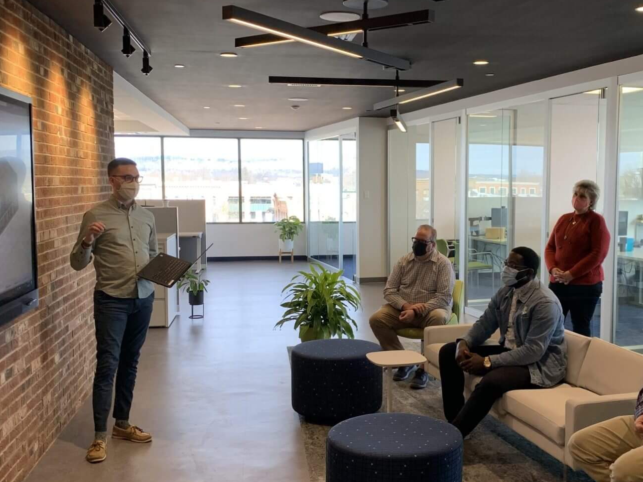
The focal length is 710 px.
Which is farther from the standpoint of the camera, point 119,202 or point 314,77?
point 314,77

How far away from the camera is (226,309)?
365 inches

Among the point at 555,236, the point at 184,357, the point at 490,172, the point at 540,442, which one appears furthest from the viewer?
the point at 490,172

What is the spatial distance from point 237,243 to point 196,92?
6752mm

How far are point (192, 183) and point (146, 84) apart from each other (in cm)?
708

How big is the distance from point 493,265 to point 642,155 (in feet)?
9.40

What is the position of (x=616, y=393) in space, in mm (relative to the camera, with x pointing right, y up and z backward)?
(1548, -802, -3624)

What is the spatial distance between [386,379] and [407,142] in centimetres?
691

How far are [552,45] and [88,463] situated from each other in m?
4.35

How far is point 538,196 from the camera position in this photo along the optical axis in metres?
7.38

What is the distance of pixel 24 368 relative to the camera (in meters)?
3.97

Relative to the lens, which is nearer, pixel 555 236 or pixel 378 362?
pixel 378 362

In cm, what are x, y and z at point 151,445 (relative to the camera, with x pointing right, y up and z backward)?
(-102, -124, -439)

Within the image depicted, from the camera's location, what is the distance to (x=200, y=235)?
11.2m

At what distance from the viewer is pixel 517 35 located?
5056mm

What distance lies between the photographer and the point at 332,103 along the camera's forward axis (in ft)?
30.9

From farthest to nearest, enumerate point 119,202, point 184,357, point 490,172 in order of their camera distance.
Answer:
point 490,172 > point 184,357 > point 119,202

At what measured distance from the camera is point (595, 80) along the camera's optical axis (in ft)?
20.7

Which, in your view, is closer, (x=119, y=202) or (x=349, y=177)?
(x=119, y=202)

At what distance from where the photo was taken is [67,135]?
5090mm

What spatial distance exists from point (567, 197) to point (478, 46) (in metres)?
2.30

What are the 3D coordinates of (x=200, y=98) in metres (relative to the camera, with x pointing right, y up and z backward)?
(-1.54, 1.83, -9.30)

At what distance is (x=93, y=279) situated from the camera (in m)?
5.96
